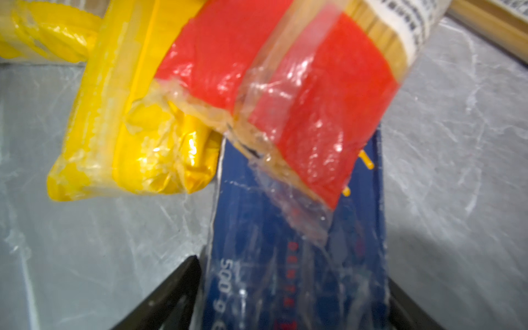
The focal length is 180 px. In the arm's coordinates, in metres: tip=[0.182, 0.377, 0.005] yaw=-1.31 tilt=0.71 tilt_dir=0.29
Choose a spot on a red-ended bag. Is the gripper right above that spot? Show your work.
Red-ended bag: at (300, 85)
Where the gripper would land: (273, 263)
Offset right in the image: about 0.010 m
Offset up in the image: about 0.060 m
Image right, in the arm's axes = (cos(yaw), sin(yaw)) = (cos(-1.31), sin(-1.31)) = (0.258, -0.966)
Image up, in the arm's axes = (-sin(yaw), cos(yaw)) = (0.966, 0.258)
Move = offset right * image right + offset up * image up = 0.010 * (0.258, -0.966) + 0.060 * (0.966, 0.258) = (0.061, 0.006) m
Goal = tip + move = (0.182, 0.377) + (0.061, 0.006) = (0.243, 0.383) m
Distance to move = sqrt(0.061^2 + 0.006^2) = 0.061 m
Lined up (within 0.02 m)? 0.061 >= 0.02, so no
